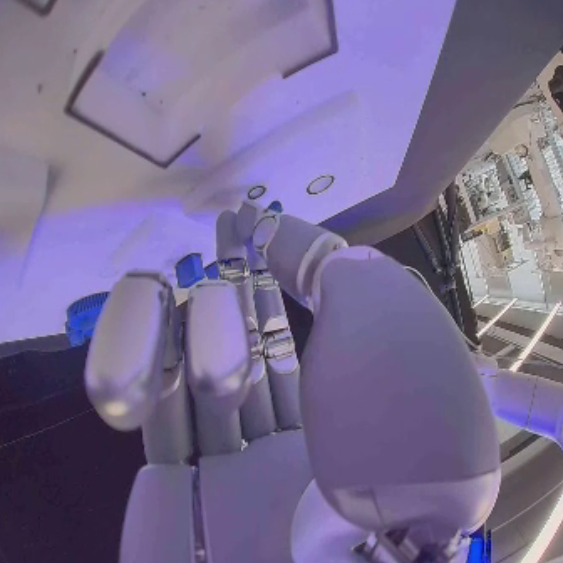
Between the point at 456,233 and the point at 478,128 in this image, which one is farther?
the point at 456,233

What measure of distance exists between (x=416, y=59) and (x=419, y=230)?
0.668m

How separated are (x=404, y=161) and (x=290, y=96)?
0.158 metres

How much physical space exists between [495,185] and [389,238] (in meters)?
3.184

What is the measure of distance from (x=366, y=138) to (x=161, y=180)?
0.126 meters

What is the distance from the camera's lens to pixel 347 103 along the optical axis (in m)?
0.101

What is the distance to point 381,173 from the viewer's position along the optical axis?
0.197m

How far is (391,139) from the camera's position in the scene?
5.76 inches

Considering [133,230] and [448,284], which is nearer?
[133,230]

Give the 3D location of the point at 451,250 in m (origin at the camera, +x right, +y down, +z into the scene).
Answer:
(0.522, -0.084, 0.568)

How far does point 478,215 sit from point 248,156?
3839 mm

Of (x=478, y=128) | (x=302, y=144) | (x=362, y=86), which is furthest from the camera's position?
(x=478, y=128)

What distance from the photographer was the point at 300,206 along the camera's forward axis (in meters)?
0.196

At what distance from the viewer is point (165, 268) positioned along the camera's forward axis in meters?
0.185

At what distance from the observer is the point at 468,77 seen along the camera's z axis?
9.4 cm

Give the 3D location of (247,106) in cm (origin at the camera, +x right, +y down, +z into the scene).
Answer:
(-1.6, -5.9, 8.5)

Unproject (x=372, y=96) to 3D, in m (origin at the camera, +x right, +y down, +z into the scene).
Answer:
(0.046, -0.082, 0.100)

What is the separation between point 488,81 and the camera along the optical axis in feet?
0.310

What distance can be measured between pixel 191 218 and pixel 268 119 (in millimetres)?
75

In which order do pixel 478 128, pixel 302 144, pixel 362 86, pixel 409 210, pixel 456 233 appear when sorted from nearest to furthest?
pixel 362 86, pixel 302 144, pixel 478 128, pixel 409 210, pixel 456 233

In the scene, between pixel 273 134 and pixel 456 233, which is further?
pixel 456 233

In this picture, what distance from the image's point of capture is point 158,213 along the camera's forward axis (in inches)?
4.86

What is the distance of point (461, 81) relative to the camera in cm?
9.6
